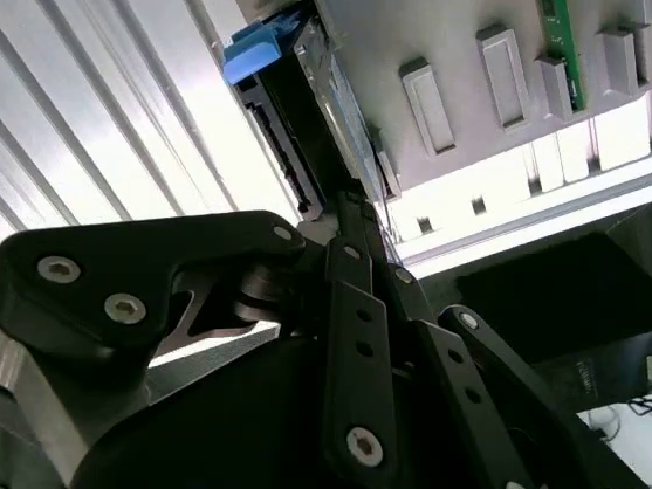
lens-to-spot at pixel 519,364 distance: 110 millimetres
viewer distance to the spot at pixel 636,351: 999 millimetres
nearer to lens (the spot at pixel 74,348 / the spot at pixel 623,264): the spot at pixel 74,348
